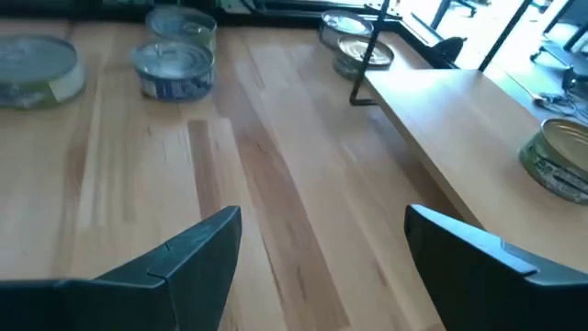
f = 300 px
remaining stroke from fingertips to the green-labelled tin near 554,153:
155 mm
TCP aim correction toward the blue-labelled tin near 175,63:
Left by 147 mm, up by 46 mm
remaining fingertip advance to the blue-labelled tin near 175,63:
247 mm
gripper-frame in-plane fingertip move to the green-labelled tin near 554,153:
Right by 216 mm, down by 26 mm
